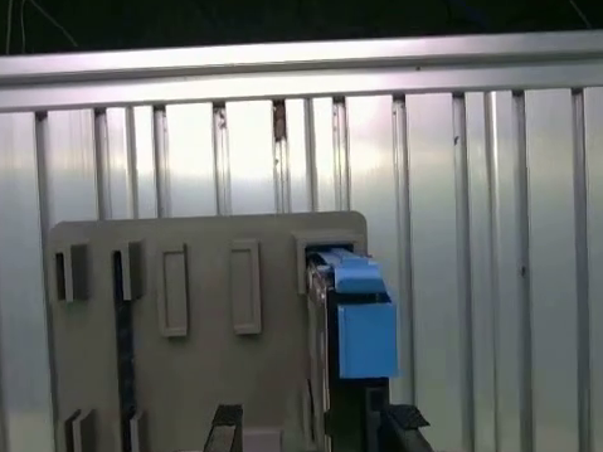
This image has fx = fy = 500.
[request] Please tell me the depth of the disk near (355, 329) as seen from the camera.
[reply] 17.4 cm.
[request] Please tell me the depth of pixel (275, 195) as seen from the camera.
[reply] 33.0 cm.
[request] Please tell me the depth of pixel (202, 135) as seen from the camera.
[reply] 32.9 cm.
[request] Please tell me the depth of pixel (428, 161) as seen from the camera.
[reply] 33.4 cm.
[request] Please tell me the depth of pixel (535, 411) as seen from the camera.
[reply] 33.8 cm.
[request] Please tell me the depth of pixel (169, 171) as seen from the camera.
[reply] 32.9 cm.
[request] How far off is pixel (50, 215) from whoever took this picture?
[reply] 32.7 cm.
